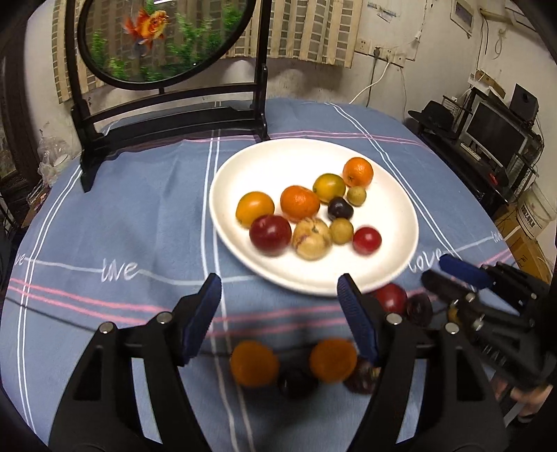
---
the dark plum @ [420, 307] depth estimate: 15 centimetres
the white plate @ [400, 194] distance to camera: 27 centimetres
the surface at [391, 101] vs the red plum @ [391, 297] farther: the surface at [391, 101]
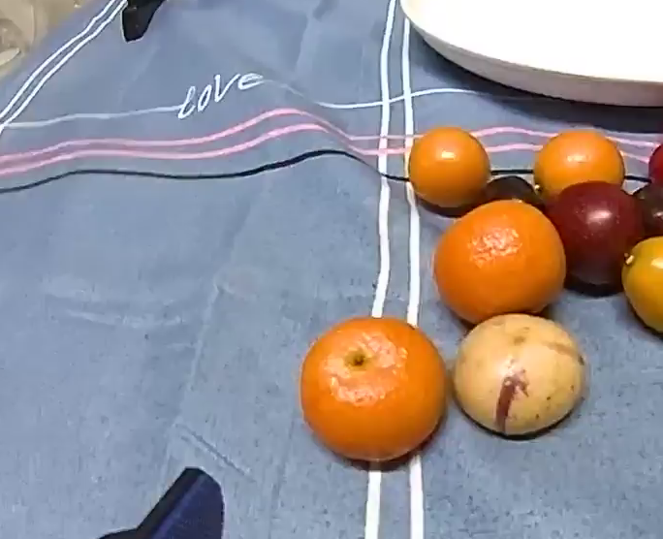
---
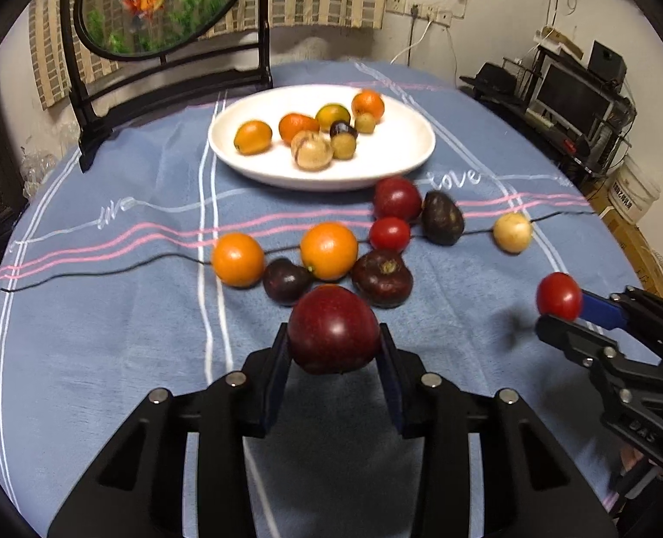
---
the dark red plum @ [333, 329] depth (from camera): 10 centimetres
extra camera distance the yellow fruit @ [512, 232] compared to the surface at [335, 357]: 10 centimetres
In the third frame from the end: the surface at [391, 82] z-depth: 89 centimetres
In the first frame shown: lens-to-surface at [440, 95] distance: 94 centimetres
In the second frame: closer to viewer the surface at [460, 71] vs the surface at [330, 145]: the surface at [330, 145]
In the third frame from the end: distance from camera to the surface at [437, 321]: 17 centimetres
